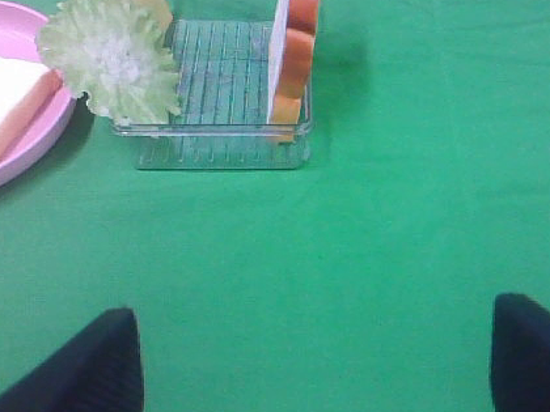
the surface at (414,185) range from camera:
44.8 centimetres
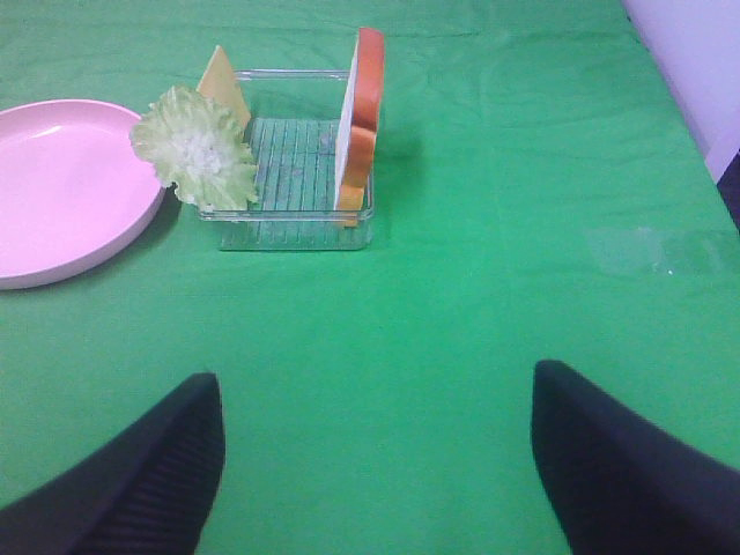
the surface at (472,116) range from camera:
57.8 centimetres
